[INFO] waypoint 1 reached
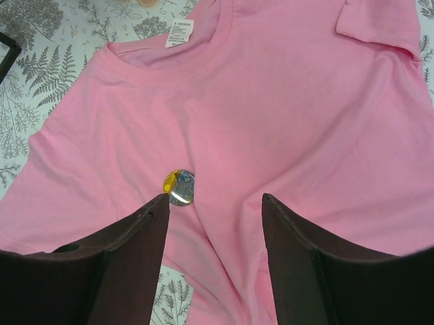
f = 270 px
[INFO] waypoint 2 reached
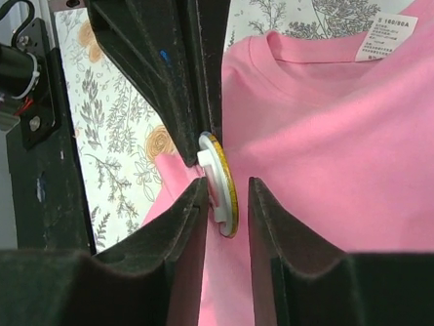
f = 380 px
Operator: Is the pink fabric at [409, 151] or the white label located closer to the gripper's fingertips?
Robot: The pink fabric.
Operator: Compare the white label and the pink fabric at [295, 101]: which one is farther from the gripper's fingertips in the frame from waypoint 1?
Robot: The white label.
